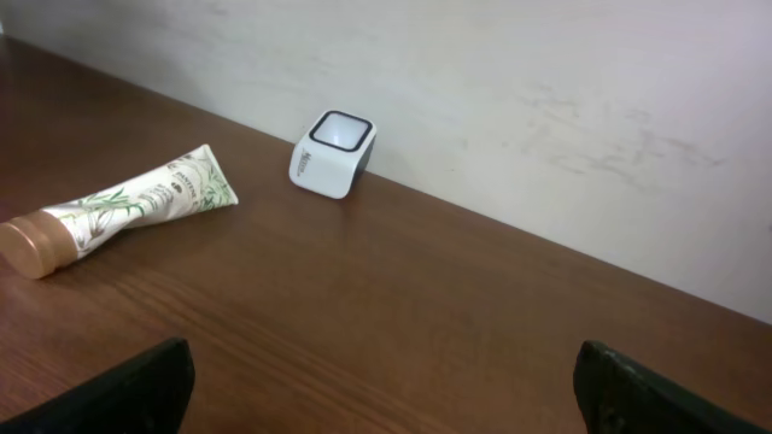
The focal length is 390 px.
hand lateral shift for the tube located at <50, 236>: Left: 0.253m
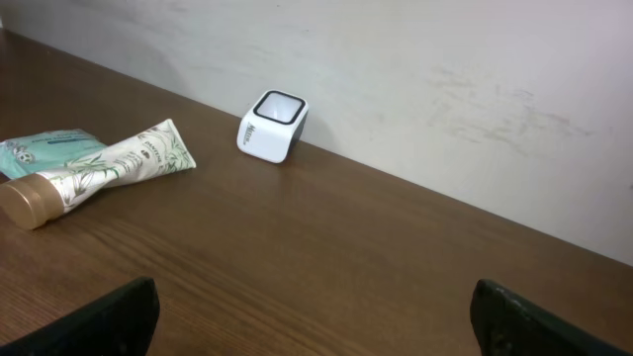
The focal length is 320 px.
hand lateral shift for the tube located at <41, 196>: Left: 0.253m
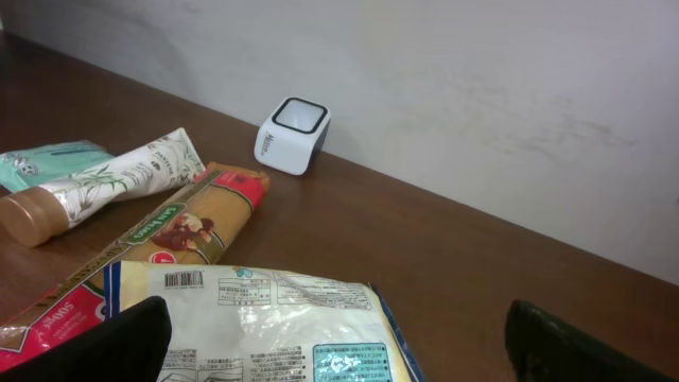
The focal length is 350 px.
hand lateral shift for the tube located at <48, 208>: Left: 0.252m
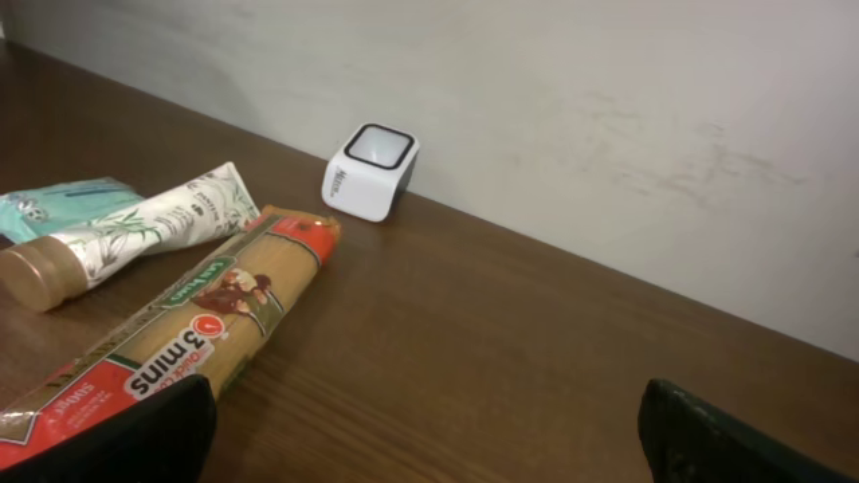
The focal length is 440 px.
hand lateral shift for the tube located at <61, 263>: Left: 0.252m
